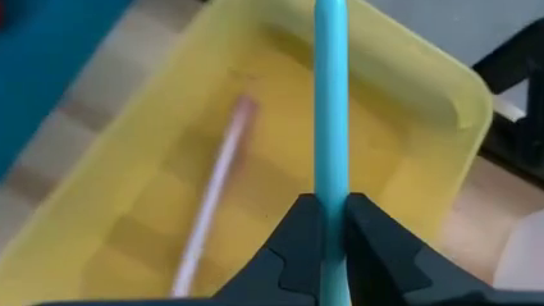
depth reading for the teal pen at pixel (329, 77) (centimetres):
10.1
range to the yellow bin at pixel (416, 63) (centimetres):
19.7
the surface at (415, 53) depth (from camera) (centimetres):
19.3
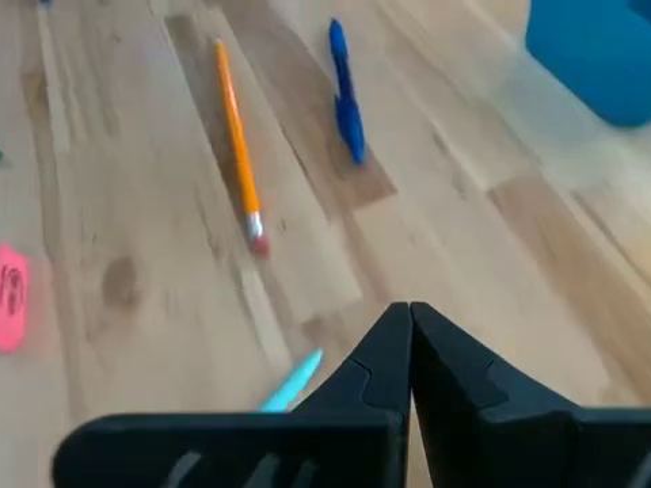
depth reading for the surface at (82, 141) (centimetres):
28.8
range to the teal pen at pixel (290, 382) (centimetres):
19.5
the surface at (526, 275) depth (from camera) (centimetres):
21.4
